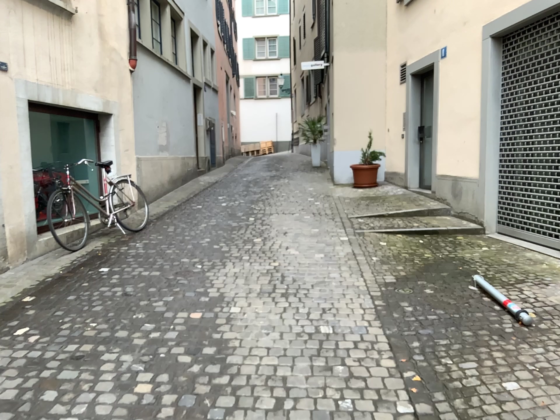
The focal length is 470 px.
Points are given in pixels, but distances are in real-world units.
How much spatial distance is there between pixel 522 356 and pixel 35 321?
3191mm

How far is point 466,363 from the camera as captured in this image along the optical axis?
8.65 feet

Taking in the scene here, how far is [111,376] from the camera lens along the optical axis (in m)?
2.59

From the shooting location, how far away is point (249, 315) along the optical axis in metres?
3.40

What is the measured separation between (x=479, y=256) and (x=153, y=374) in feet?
11.7

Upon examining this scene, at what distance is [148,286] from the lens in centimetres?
400

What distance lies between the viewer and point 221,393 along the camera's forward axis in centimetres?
244

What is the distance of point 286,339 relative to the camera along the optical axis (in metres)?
3.02

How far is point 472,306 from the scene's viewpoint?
11.2 feet

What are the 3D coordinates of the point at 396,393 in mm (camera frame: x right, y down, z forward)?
(620, 944, 2406)

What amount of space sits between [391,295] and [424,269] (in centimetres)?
83

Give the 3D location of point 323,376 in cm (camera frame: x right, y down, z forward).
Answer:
(27, 92, 259)

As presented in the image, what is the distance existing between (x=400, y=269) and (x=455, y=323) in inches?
50.6

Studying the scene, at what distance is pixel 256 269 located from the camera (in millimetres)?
4418

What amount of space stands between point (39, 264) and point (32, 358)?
7.02 feet

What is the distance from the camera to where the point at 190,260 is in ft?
15.5

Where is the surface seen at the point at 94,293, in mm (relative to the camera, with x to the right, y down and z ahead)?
(-1500, 686, 3873)
